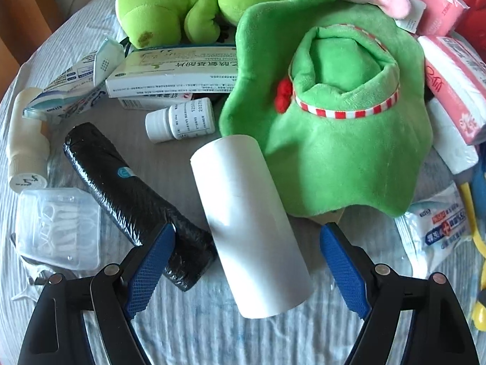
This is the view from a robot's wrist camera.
Input: Counting objects from the left edge of the photo, would the black roll located at column 135, row 199 be counted before the green plush located at column 324, row 135?
Output: yes
Input: Scanning the photo from its right edge to its left, does the centre come after or before the green plush located at column 324, row 135?
Output: after
Input: After turning the image 90 degrees counterclockwise, is the white roll located at column 249, row 228 above or below the black roll located at column 135, row 199?
Output: above
